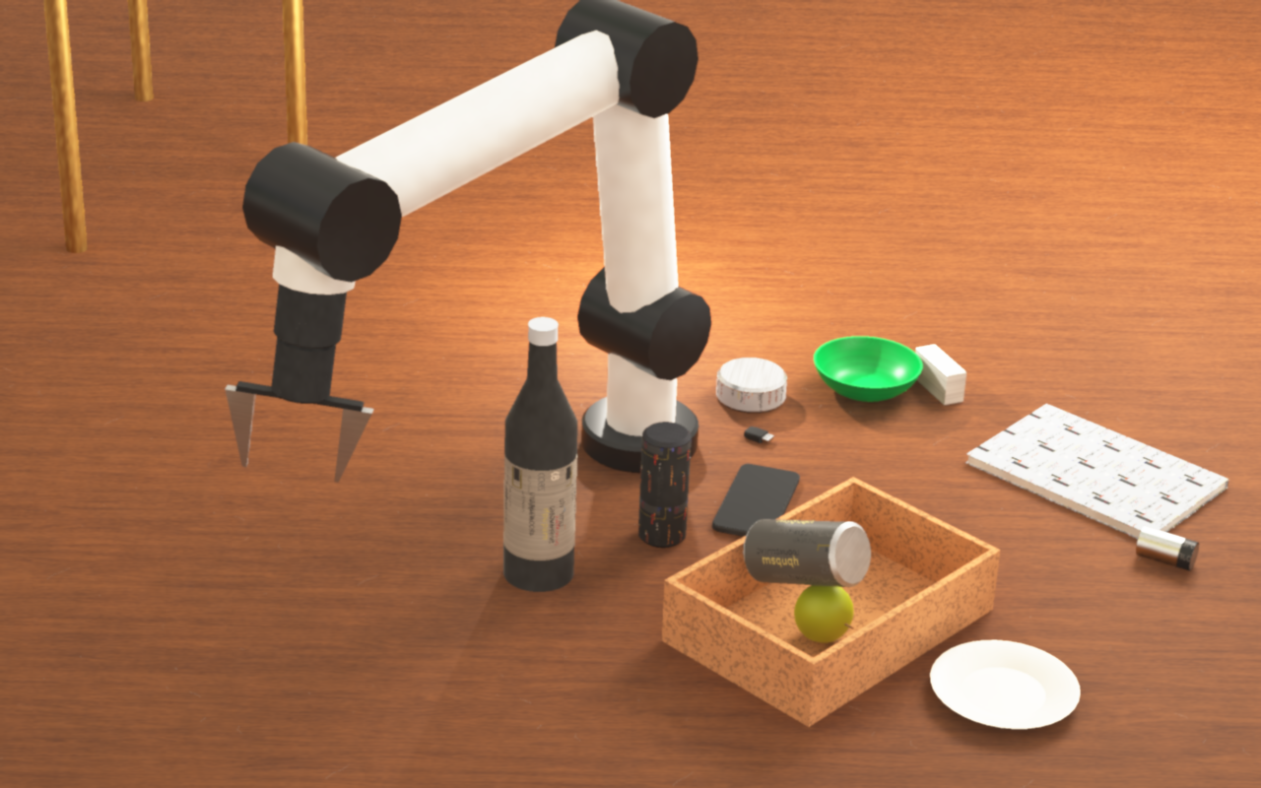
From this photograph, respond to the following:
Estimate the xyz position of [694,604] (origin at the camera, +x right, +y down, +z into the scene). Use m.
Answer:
(0.064, 0.212, 2.403)

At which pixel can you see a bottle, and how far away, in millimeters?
(540, 472), 2459 millimeters

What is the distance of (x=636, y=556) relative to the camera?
8.526 ft

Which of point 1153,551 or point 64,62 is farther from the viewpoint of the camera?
point 64,62

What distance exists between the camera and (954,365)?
2919 millimetres

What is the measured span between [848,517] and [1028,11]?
179.8 cm

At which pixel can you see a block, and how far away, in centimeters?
[941, 375], 291.0 centimeters

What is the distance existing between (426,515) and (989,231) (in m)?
1.081

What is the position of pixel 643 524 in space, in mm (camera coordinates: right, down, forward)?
(15, 143, 2607)

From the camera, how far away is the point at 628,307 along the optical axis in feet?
8.779

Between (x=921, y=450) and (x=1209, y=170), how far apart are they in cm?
100.6

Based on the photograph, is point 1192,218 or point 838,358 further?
point 1192,218

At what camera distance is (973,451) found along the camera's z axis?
2.797m

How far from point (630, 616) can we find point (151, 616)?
497 mm

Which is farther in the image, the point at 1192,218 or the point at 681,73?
the point at 1192,218

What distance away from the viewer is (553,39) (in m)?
3.965

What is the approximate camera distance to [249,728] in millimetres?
2308

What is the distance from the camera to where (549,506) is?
248.1cm

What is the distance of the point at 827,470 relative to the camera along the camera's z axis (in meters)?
2.772
